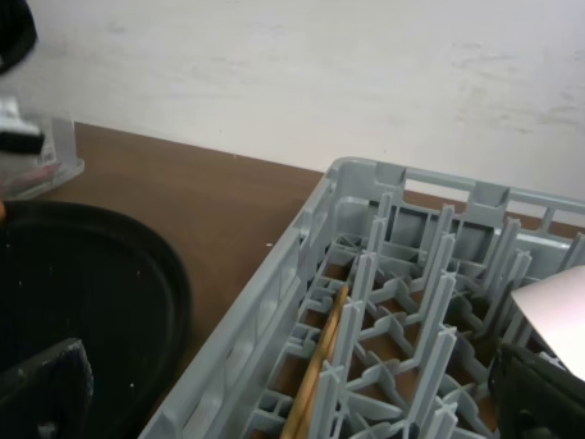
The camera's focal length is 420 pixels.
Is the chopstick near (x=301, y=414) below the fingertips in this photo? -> Yes
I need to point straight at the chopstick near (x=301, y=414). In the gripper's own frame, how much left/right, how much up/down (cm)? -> Right by 1.0 centimeters, down by 14.6 centimeters
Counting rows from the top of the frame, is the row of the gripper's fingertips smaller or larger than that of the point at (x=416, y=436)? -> Smaller
